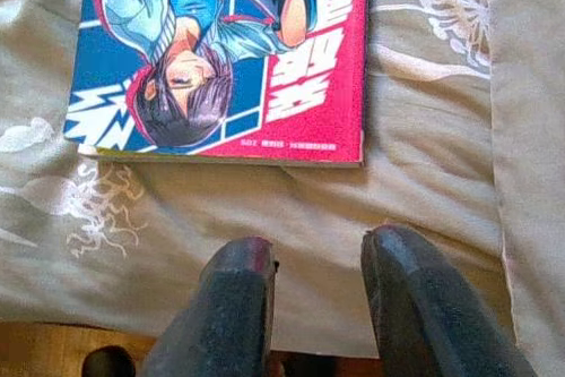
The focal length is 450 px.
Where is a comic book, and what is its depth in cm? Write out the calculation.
Pixel: (227, 58)
Edge pixels: (75, 54), (363, 64)
Size in the image = sqrt((363 - 75)^2 + (64 - 54)^2) = 288 px
True size ≈ 15.4 cm
Depth = focal length * true size / size in the image = 450 * 15.4 / 288 = 24.1 cm
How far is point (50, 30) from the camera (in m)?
0.256
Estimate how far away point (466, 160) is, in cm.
22.0
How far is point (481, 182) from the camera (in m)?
0.215
